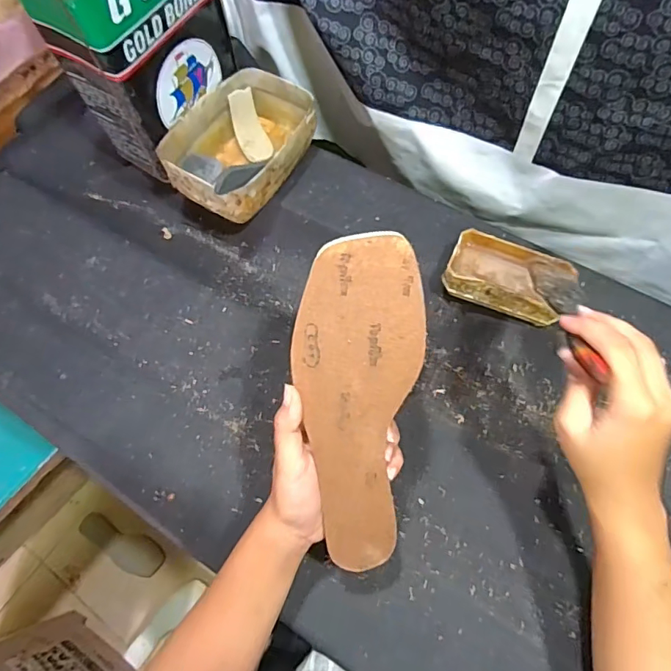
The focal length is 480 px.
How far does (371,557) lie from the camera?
357 mm

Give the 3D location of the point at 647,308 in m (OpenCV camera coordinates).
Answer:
(0.330, -0.028, 0.509)

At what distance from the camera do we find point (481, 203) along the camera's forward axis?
75.6 cm

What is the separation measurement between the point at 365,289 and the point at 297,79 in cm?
64.7

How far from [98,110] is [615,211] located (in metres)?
0.683

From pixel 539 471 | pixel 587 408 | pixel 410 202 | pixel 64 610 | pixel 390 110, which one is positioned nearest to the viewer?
pixel 587 408

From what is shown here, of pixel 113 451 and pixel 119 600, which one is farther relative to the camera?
pixel 119 600

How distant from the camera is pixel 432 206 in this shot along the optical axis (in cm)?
58.4

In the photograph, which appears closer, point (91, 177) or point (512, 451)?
point (512, 451)

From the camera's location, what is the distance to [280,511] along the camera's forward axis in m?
0.329

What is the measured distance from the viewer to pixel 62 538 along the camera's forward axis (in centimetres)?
122.9

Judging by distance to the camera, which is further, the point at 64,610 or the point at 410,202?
the point at 64,610

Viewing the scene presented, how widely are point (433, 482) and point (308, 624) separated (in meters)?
0.162

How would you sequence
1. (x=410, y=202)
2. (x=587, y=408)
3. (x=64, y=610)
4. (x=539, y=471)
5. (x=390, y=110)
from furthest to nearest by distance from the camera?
(x=64, y=610) → (x=390, y=110) → (x=410, y=202) → (x=539, y=471) → (x=587, y=408)

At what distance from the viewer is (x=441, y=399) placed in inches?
19.53

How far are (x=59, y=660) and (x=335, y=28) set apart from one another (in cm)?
122.0

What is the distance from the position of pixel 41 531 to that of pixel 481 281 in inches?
50.53

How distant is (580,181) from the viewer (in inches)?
25.77

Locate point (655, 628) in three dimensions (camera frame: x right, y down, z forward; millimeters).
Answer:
(203, 185, 304)

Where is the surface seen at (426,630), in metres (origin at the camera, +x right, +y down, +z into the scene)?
(0.076, 0.245, 0.399)

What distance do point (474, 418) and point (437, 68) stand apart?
1.538 feet

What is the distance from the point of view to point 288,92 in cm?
58.3

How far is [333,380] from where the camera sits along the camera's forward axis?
31.4 cm
